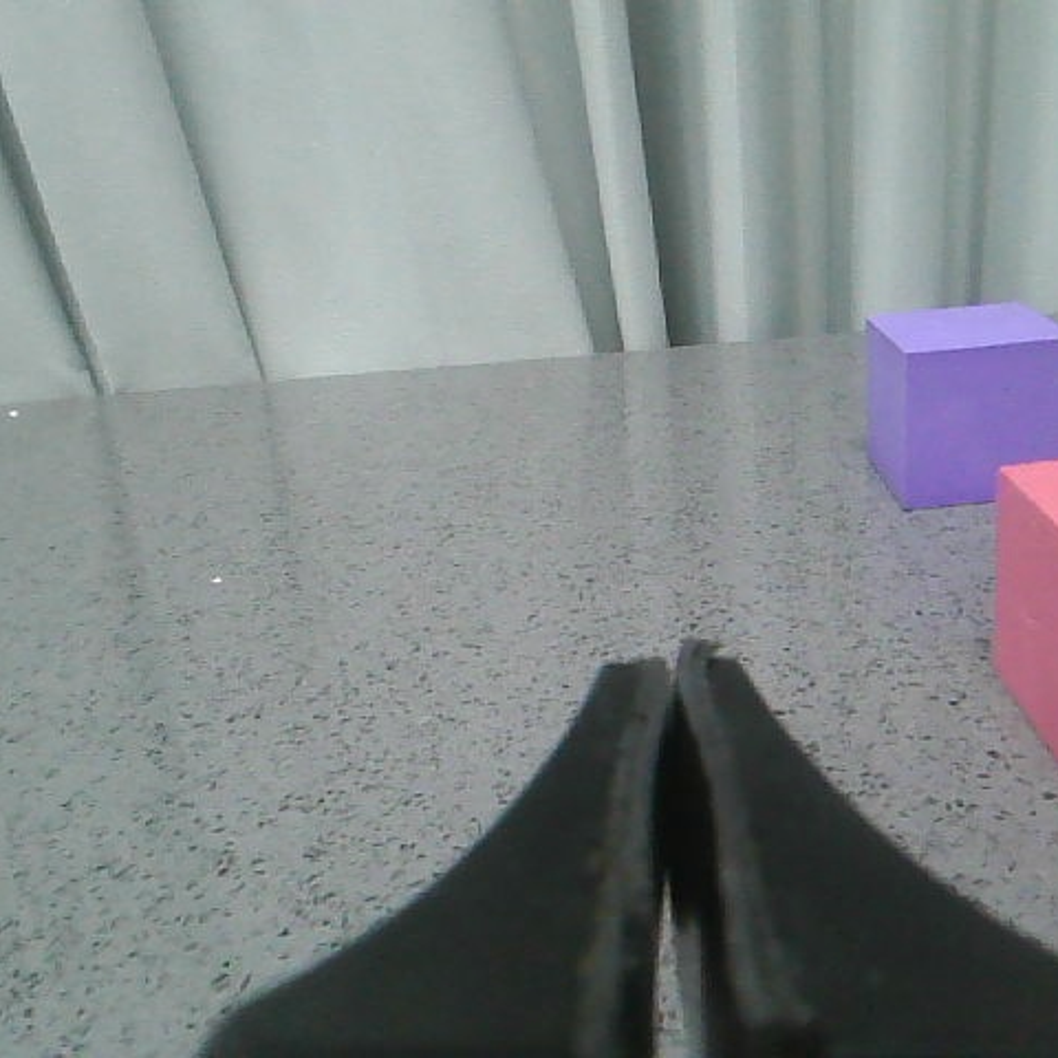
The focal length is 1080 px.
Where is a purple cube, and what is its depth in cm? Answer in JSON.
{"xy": [970, 386], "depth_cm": 37.9}
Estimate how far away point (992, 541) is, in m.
0.37
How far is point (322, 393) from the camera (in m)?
0.61
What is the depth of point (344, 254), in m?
0.62
